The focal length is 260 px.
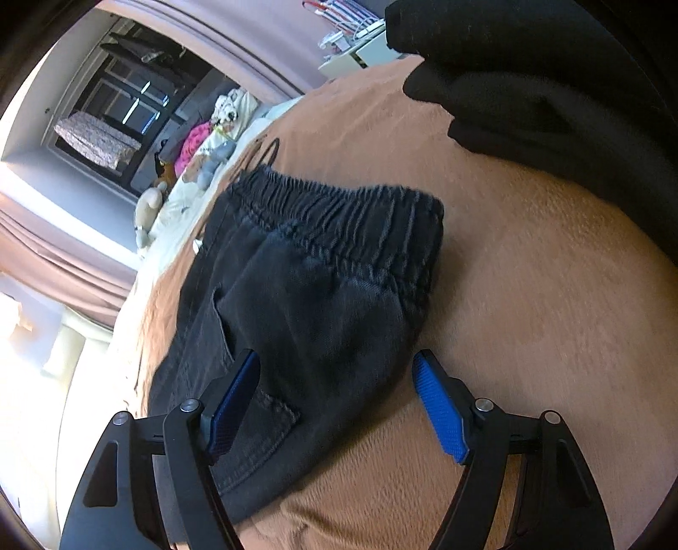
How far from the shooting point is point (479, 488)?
0.139ft

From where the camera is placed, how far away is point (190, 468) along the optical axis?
49 millimetres

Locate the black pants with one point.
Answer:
[322,288]

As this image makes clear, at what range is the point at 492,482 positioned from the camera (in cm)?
4.3

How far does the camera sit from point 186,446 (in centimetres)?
5.6

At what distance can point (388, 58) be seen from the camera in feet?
3.025
